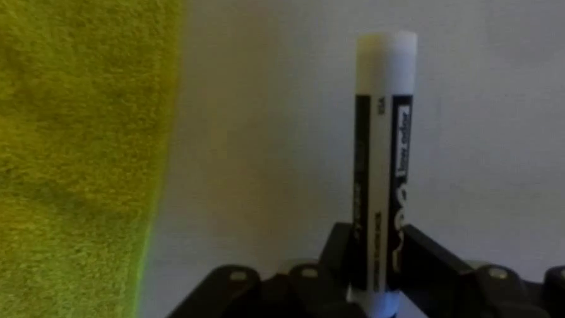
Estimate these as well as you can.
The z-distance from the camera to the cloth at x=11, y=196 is 0.194m.
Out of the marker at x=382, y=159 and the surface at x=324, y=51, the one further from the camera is the surface at x=324, y=51.
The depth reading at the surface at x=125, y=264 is 0.197m.
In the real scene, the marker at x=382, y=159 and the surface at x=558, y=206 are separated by 0.089m, point to point.
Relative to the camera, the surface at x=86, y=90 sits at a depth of 0.186m.
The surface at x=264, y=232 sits 0.191m from the camera.
